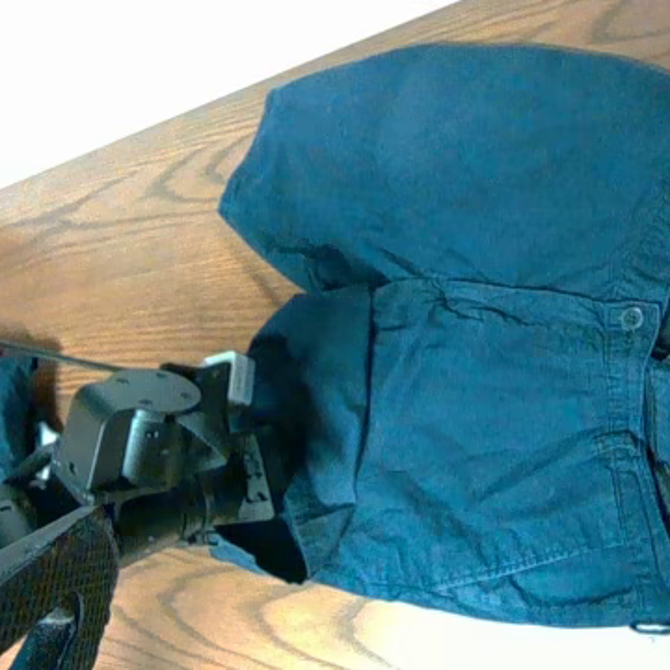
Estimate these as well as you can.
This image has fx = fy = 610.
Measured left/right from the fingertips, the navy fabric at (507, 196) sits 7.9cm right.
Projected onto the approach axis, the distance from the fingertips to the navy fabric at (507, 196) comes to 42.5cm.
